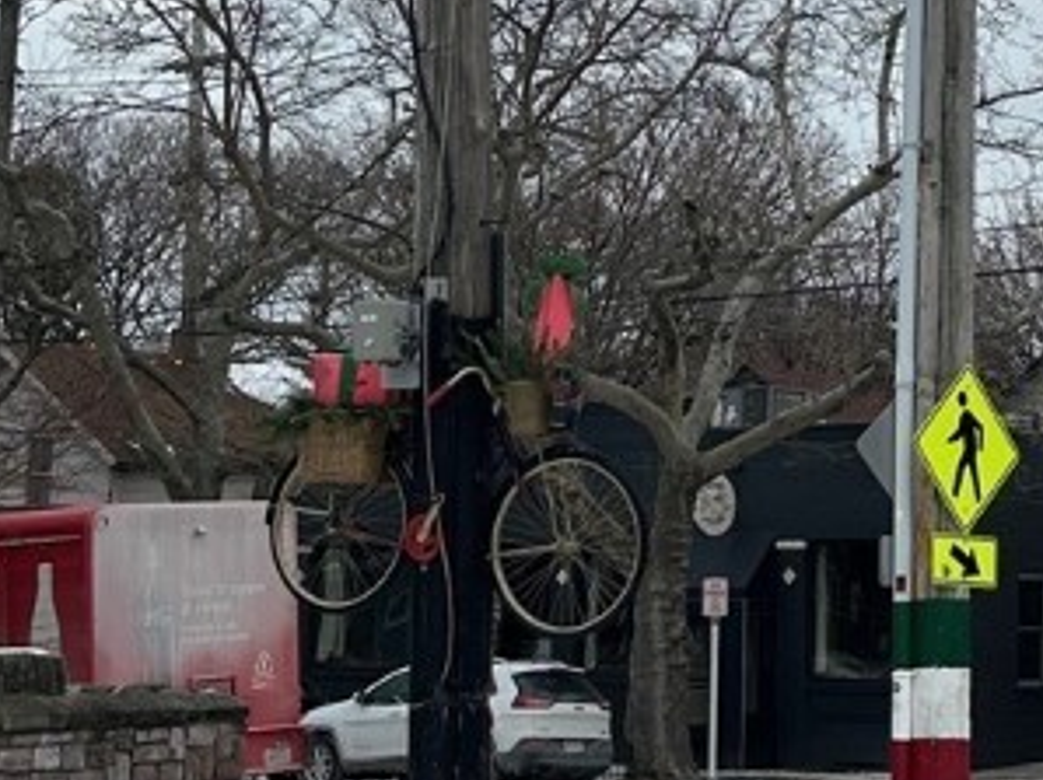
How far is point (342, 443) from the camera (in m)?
10.195
